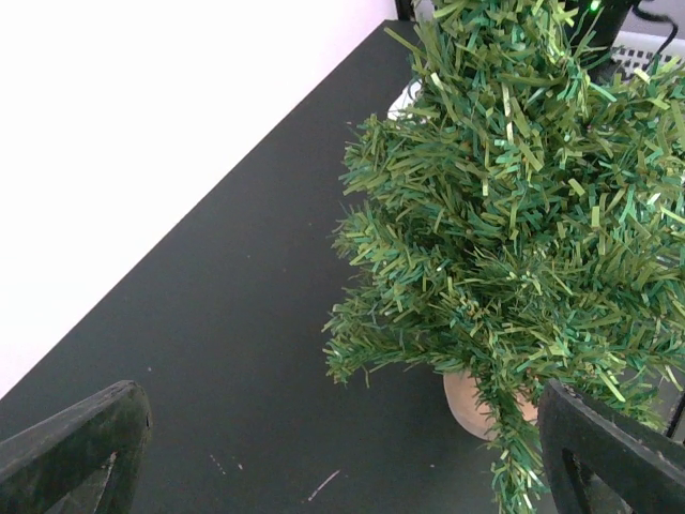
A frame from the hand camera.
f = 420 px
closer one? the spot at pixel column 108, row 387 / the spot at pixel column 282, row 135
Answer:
The spot at pixel column 108, row 387.
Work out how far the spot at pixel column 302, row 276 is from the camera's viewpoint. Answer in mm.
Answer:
596 millimetres.
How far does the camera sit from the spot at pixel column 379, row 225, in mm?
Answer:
213 millimetres.
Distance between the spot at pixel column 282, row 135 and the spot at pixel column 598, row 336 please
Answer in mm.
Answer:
709 millimetres.
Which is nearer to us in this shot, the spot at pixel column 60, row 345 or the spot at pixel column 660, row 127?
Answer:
The spot at pixel column 660, row 127.
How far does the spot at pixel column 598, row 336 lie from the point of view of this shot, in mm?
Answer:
170 millimetres.
